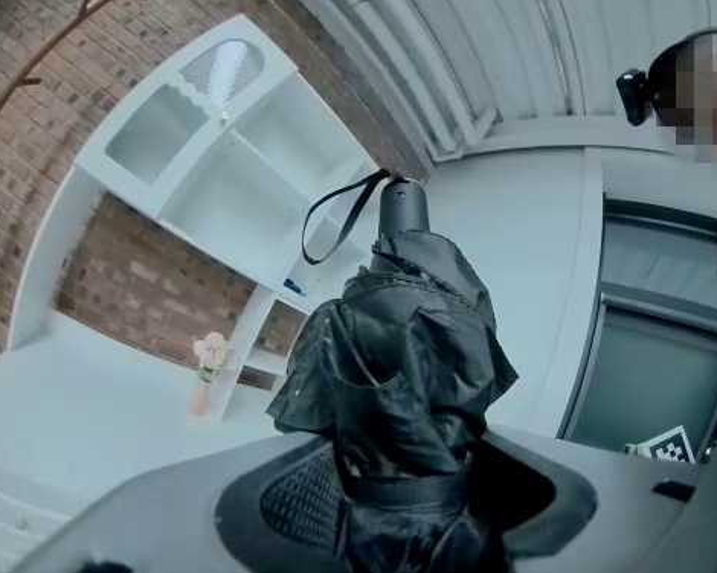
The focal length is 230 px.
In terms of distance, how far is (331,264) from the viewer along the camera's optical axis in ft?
3.752

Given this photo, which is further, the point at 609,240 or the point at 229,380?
the point at 609,240

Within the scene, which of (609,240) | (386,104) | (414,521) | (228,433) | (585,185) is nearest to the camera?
(414,521)

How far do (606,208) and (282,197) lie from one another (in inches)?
70.48

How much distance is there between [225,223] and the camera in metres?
0.836

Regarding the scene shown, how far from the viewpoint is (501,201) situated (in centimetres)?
110.0

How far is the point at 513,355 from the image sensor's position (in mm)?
703

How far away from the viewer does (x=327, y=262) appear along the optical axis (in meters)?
1.133

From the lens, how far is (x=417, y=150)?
1.529 m

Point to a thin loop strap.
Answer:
(327, 220)

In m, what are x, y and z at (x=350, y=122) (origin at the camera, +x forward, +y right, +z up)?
(1.165, -0.077, 0.903)

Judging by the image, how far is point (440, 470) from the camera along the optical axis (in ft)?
0.191

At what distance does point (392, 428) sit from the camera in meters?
0.062

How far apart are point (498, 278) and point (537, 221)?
373 millimetres

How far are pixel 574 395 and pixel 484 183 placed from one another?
1282mm

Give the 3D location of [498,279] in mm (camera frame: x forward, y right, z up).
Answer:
(899, 611, 43)

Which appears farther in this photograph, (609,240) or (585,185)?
(609,240)

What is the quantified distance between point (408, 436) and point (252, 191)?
1016 millimetres
